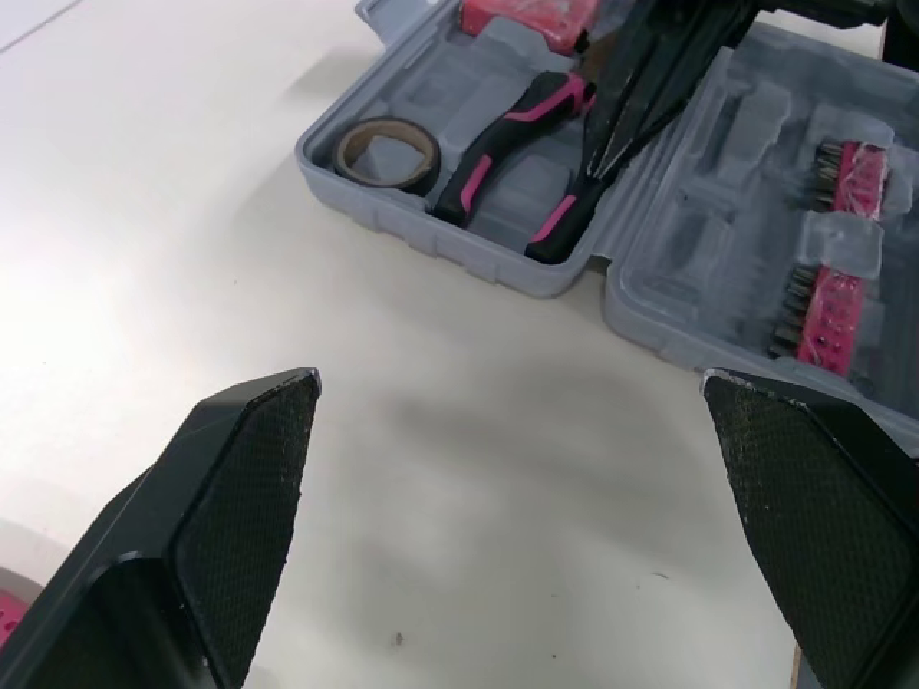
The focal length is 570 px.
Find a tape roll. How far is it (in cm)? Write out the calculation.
Pixel: (355, 139)
Endpoints: (336, 144), (440, 162)
Size in pixels = sqrt((440 - 336)^2 + (162 - 144)^2) = 106 px
Actual size ≈ 4.3 cm
Depth = focal length * actual size / size in pixels = 570 * 4.3 / 106 = 23.1 cm
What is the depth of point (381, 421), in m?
0.186
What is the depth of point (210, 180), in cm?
23.9
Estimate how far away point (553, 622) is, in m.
0.158
